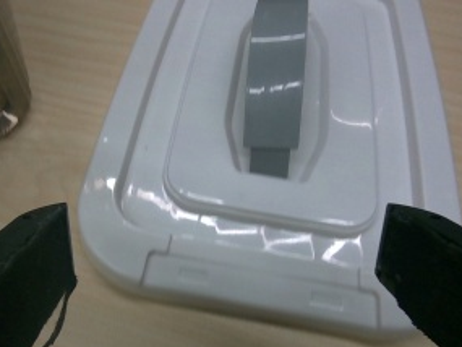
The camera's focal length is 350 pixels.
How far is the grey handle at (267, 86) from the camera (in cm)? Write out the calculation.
Real span ≈ 2.4 cm
Opposite edges: (247, 85), (302, 89)
Span in the image = √((302 - 247)² + (89 - 85)²) = 55 px
Distance = focal length · real span / span in the image = 350 · 2.4 / 55 = 15.3 cm
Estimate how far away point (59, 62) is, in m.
0.21
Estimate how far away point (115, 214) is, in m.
0.15
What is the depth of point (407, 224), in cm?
8.2
